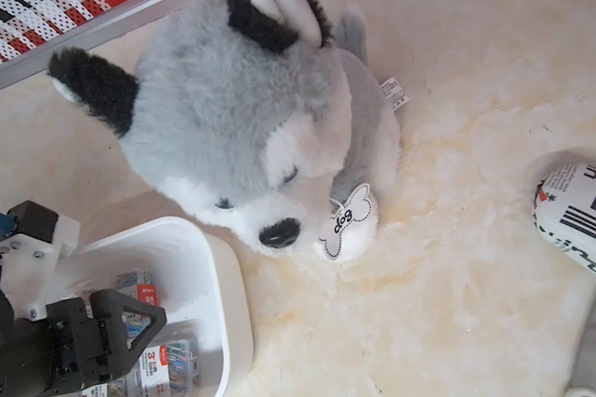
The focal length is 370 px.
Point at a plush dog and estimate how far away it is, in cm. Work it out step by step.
Pixel: (250, 118)
Edge pixels: (154, 187), (328, 22)
Apparent size = √((328 - 154)² + (187 - 22)²) = 240 px
Actual size ≈ 10.6 cm
Depth = focal length × actual size / apparent size = 370 × 10.6 / 240 = 16.3 cm
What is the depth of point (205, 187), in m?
0.17
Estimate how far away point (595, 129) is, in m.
0.30
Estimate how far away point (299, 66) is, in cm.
15.5
